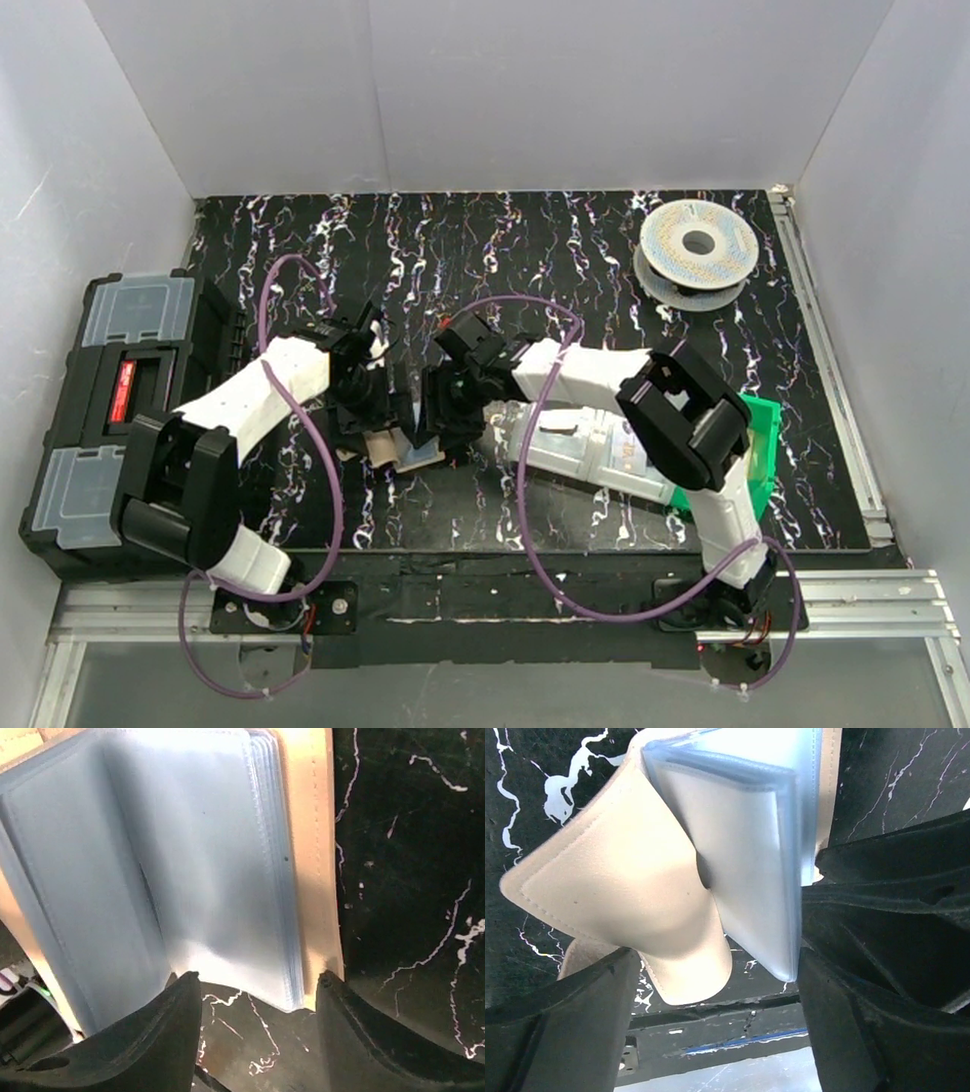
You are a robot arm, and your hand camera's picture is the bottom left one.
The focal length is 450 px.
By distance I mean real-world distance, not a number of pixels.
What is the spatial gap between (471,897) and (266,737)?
6.2 cm

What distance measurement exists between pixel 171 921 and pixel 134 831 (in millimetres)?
35

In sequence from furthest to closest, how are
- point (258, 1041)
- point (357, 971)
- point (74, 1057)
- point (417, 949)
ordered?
1. point (258, 1041)
2. point (357, 971)
3. point (417, 949)
4. point (74, 1057)

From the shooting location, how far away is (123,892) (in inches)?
5.87

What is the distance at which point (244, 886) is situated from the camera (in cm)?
13.6

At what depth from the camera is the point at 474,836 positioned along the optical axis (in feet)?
0.30

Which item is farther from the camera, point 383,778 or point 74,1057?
point 383,778

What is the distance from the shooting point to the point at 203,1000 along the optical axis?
0.22 m

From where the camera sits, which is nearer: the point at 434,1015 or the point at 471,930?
the point at 471,930

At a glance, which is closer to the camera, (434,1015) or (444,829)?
(444,829)

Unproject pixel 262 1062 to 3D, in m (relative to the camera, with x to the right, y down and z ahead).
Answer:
(0.010, 0.077, 0.222)

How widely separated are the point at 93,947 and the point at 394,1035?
0.316ft

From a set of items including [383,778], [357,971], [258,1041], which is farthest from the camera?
[258,1041]

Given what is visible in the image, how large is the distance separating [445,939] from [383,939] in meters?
0.02

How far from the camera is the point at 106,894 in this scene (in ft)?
0.47

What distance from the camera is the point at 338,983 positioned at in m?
0.13

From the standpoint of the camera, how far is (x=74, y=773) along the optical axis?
0.414ft

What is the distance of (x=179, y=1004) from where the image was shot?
0.363 feet

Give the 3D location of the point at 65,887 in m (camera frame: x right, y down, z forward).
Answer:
(-0.050, -0.006, 0.130)

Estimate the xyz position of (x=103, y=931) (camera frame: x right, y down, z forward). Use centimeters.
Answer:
(-4.5, 0.7, 14.4)

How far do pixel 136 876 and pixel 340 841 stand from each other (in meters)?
0.07

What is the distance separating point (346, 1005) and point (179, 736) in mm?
83

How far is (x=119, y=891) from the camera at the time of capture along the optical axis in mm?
148
